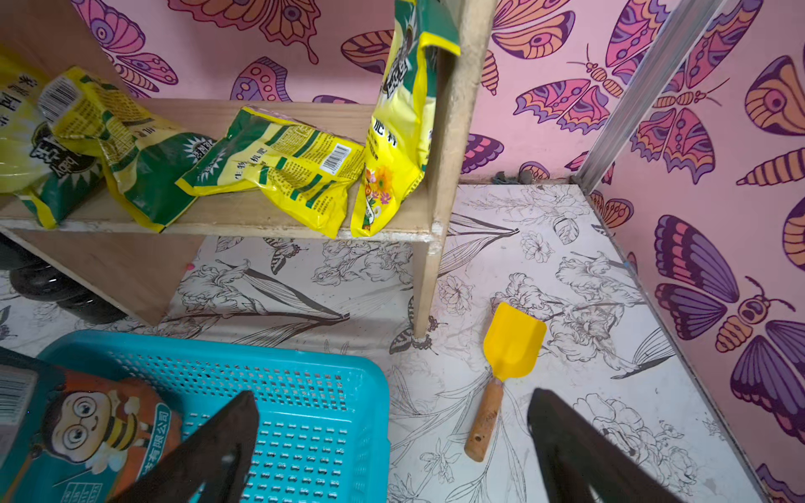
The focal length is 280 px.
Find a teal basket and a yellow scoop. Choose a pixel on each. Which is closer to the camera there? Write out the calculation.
Teal basket: at (320, 460), depth ~ 31.7 cm
Yellow scoop: at (515, 334), depth ~ 39.4 cm
Comparison: 31.7 < 39.4
Closer: teal basket
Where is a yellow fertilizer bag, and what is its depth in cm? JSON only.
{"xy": [275, 154], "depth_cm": 25.5}
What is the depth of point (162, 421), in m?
0.300
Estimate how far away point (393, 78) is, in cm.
18.2
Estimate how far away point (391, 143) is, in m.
0.204
